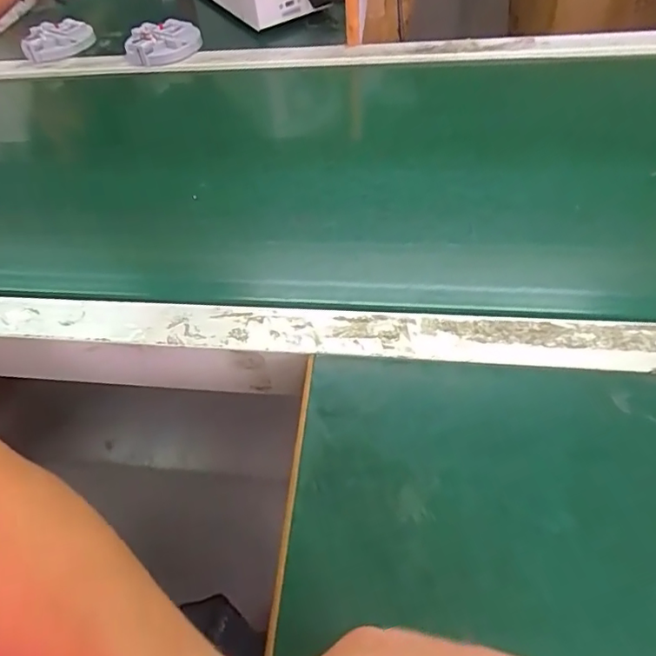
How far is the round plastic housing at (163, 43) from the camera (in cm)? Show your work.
Edges: (124, 49), (202, 36)
True span ≈ 10.8 cm
Span in pixels = √((202 − 124)² + (49 − 36)²) = 79 px
Focal length ≈ 540 px
Distance from the camera = focal length × true span / span in pixels = 540 × 10.8 / 79 = 73.8 cm
